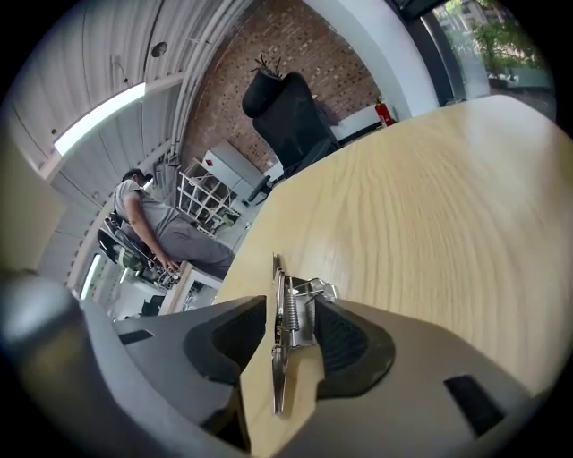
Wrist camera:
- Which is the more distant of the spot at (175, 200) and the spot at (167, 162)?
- the spot at (175, 200)
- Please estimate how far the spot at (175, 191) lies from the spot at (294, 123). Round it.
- about 17 ft
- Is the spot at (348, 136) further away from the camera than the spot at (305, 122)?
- yes
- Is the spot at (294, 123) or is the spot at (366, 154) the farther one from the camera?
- the spot at (294, 123)
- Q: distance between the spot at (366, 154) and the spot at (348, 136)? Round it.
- about 7 ft
